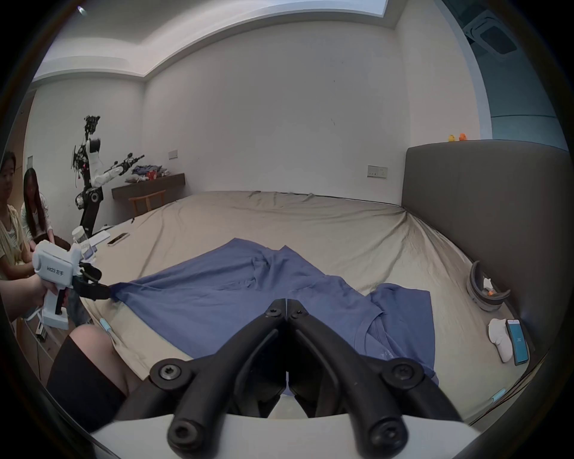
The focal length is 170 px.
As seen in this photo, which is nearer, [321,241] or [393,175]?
[321,241]

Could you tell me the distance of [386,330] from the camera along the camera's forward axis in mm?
251

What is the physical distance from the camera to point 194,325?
0.273m

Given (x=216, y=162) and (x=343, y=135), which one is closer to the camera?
(x=343, y=135)

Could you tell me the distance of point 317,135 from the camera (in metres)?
1.239

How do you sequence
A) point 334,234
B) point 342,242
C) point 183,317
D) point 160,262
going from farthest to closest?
point 334,234, point 342,242, point 160,262, point 183,317

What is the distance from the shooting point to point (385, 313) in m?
0.289

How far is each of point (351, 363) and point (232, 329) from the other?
29.7 cm

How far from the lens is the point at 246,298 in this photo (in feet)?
1.183

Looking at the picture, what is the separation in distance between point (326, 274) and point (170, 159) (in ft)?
7.130

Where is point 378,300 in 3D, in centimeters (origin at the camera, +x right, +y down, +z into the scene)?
(20.3, 15.7, 32.0)

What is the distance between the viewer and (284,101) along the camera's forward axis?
117.9cm

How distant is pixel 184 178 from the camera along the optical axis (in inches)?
66.20

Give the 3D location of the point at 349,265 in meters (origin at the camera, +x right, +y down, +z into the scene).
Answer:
(0.185, 0.105, 0.478)

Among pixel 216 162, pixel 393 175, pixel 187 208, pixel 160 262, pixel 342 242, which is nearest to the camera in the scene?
pixel 160 262

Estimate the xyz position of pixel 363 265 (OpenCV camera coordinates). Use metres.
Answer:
(0.230, 0.107, 0.472)

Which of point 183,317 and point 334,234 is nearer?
point 183,317

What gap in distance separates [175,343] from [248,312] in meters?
0.168

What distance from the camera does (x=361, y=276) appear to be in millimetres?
425

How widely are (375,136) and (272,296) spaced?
4.563 ft

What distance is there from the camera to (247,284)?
40.5 cm

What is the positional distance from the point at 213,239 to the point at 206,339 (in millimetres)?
449

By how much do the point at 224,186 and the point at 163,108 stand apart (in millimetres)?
1448
